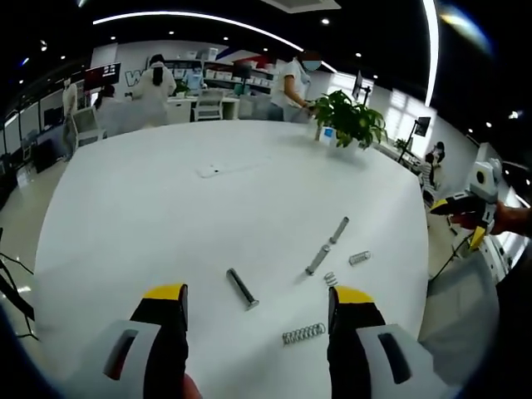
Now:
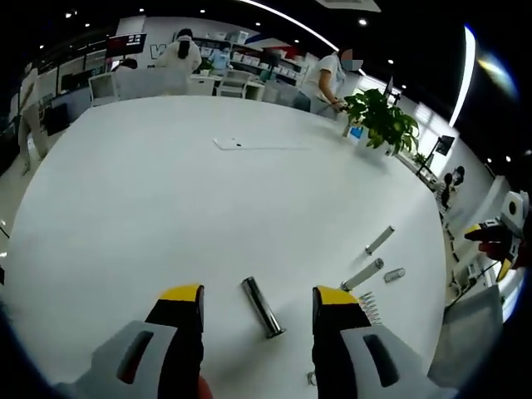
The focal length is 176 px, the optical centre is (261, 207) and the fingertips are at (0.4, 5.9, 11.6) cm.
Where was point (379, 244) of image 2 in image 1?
[340, 233]
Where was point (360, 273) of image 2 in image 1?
[316, 257]
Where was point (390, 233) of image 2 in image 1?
[346, 222]
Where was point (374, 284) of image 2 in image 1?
[337, 267]
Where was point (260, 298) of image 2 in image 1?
[240, 282]
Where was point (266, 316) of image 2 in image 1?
[246, 294]
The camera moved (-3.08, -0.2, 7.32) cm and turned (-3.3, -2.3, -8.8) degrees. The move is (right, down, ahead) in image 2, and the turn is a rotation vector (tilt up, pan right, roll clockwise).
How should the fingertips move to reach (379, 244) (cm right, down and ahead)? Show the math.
In image 1: (340, 233)
Lens distortion: too large to triangulate
Estimated depth: about 21.5 cm
Right of the camera: about 17.5 cm
Down from the camera: about 5.6 cm
From the fingertips = (right, down, depth) - fingertips = (17.5, 5.6, 21.5) - (0.4, 5.9, 11.6) = (17.1, -0.3, 9.9) cm
Between the fingers? no
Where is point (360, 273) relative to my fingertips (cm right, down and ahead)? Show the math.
In image 1: (316, 257)
Lens distortion: too large to triangulate
Estimated depth: about 15.5 cm
Right of the camera: about 10.4 cm
Down from the camera: about 7.0 cm
From the fingertips = (right, down, depth) - fingertips = (10.4, 7.0, 15.5) - (0.4, 5.9, 11.6) = (10.0, 1.1, 3.9) cm
Between the fingers? no
